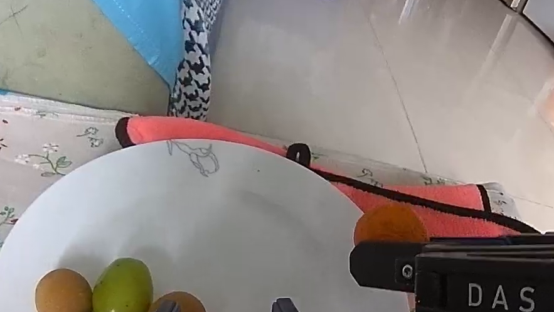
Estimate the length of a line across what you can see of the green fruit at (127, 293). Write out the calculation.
True size ≈ 2.7 cm
Opposite edges: (93, 293), (152, 293)
Size in the image = 152 − 93 = 59 px
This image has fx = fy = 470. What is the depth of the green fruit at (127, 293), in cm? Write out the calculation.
Depth = focal length × true size ÷ size in the image = 470 × 2.7 ÷ 59 = 21.5 cm
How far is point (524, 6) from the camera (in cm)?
238.9
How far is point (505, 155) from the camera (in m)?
1.100
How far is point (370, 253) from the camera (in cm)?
17.8
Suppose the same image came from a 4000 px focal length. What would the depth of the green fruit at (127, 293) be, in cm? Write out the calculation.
Depth = focal length × true size ÷ size in the image = 4000 × 2.7 ÷ 59 = 183.1 cm
